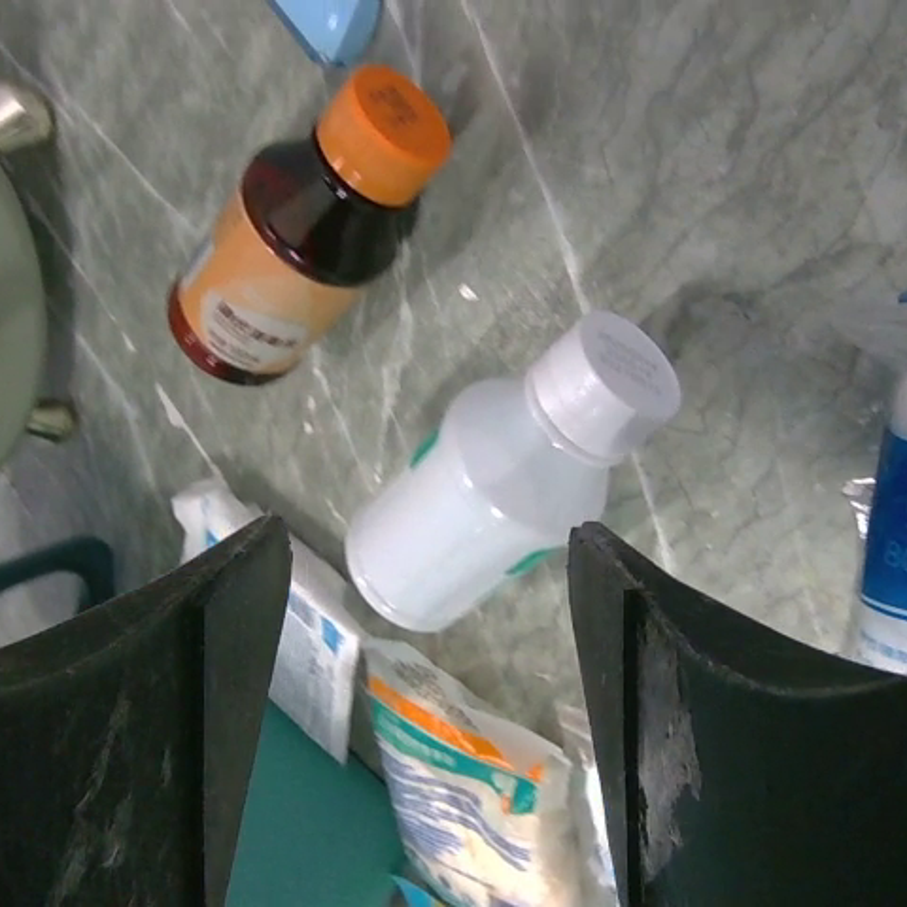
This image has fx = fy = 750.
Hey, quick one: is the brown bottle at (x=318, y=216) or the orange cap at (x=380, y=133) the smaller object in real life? the orange cap
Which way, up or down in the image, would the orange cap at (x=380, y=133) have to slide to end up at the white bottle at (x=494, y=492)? down
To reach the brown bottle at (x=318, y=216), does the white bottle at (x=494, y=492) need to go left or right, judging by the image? left
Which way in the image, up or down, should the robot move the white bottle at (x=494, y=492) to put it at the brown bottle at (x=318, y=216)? up
